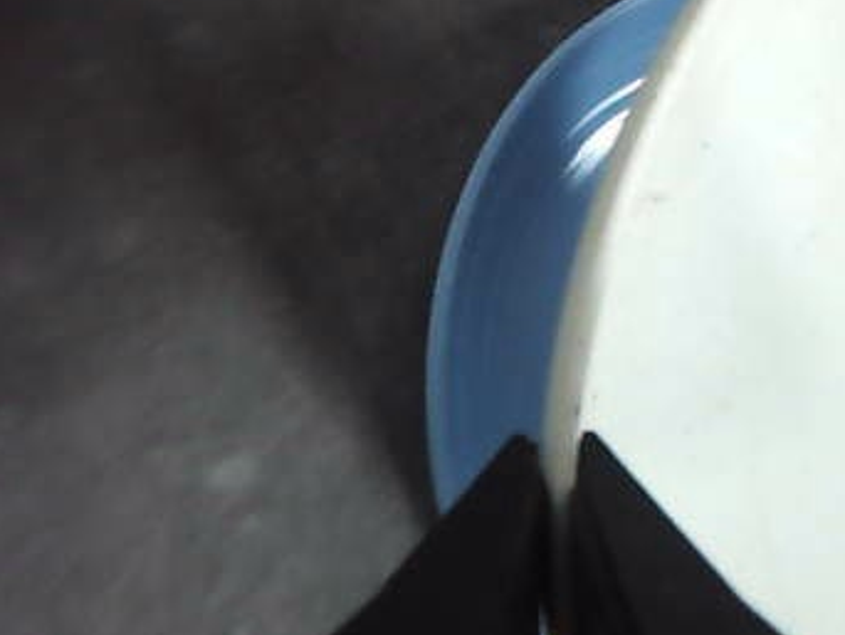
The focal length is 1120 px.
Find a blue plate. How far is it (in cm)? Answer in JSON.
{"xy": [525, 198], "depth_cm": 24.5}
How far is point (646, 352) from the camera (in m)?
0.133
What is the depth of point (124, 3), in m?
0.232
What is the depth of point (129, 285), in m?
0.223
